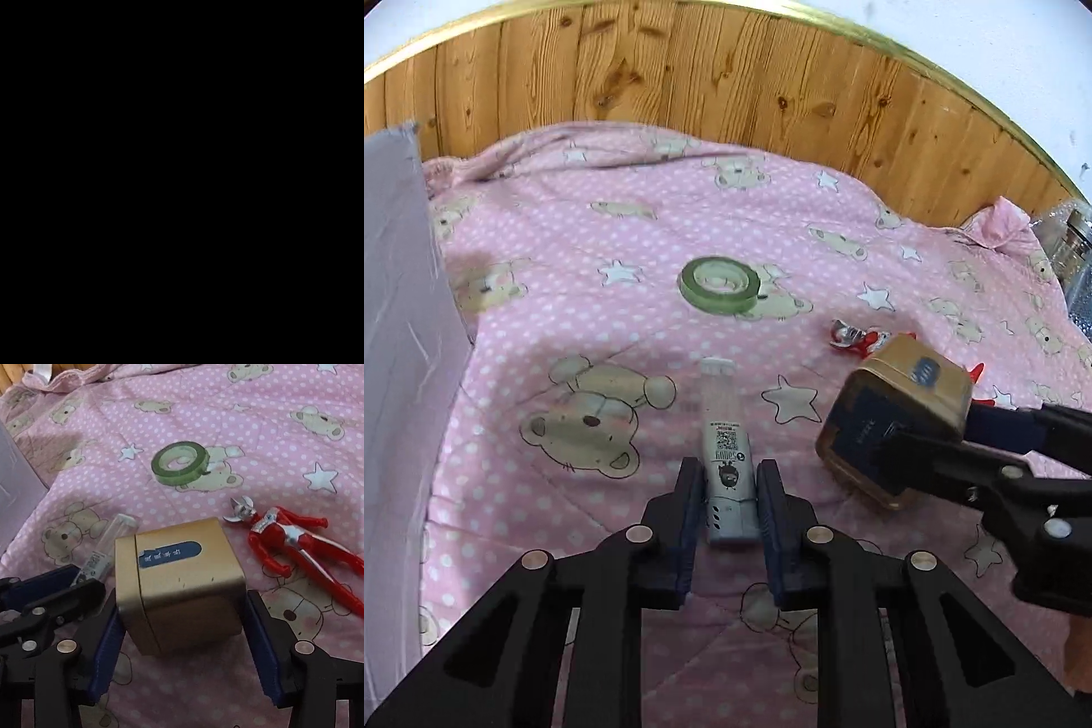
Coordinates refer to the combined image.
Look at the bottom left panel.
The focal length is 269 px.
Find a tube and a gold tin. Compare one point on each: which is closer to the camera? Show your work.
Tube: pixel (106, 553), depth: about 18.7 cm
Gold tin: pixel (182, 580), depth: about 9.5 cm
Compare the depths: 9.5 < 18.7
Answer: gold tin
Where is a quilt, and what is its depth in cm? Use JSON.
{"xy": [339, 411], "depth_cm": 21.7}
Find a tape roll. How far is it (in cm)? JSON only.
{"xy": [180, 464], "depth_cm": 22.1}
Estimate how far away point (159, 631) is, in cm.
10.1
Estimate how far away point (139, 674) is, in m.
0.130
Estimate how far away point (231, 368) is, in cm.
27.2
